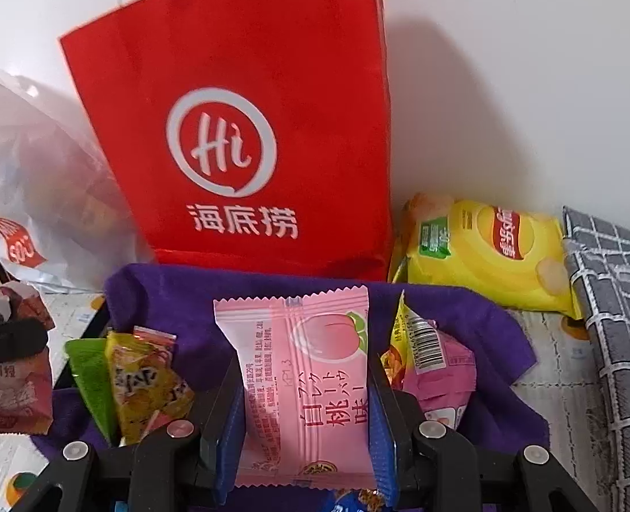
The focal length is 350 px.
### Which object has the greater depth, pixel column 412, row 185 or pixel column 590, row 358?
Pixel column 412, row 185.

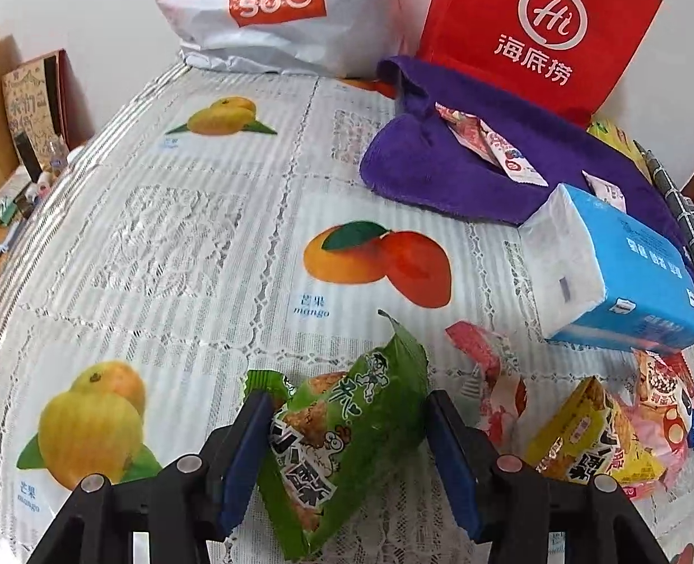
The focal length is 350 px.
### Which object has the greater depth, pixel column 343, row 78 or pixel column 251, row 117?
Pixel column 343, row 78.

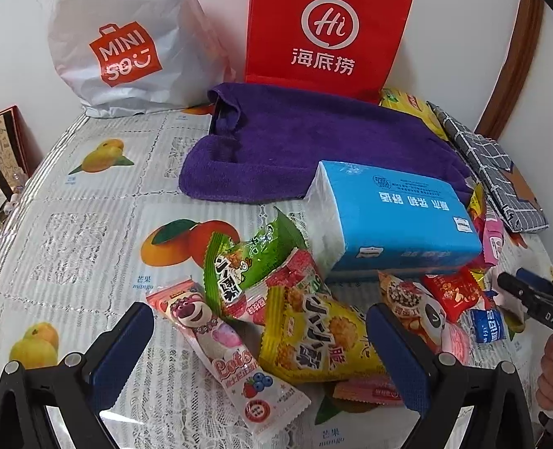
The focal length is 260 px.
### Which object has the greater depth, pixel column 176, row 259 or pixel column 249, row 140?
Pixel column 249, row 140.

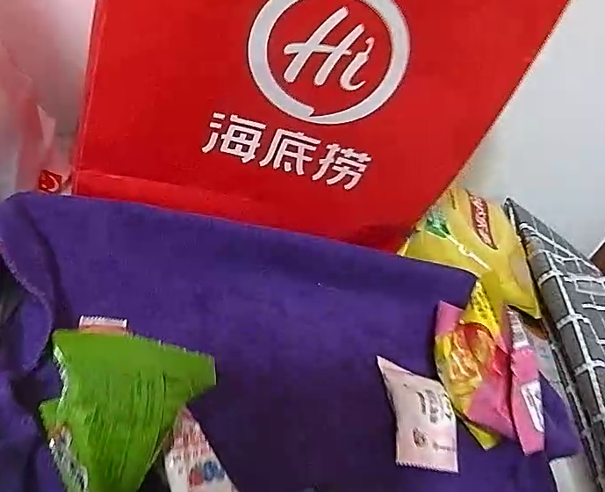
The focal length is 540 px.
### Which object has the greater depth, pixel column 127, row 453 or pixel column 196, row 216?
Pixel column 196, row 216.

